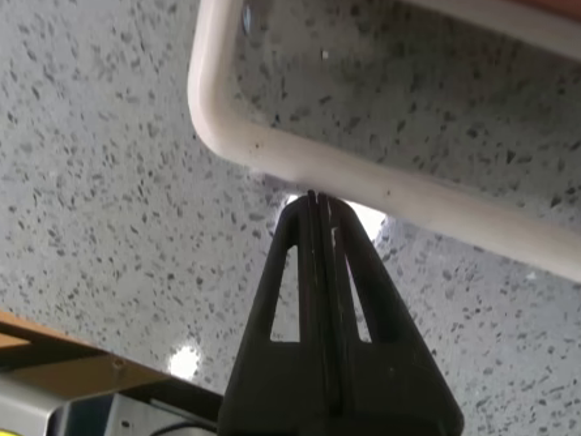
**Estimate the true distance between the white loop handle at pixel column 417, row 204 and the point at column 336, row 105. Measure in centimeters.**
4.5 centimetres.

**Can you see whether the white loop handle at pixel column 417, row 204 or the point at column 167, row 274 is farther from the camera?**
The point at column 167, row 274.

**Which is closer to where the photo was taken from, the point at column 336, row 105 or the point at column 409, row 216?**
The point at column 409, row 216.

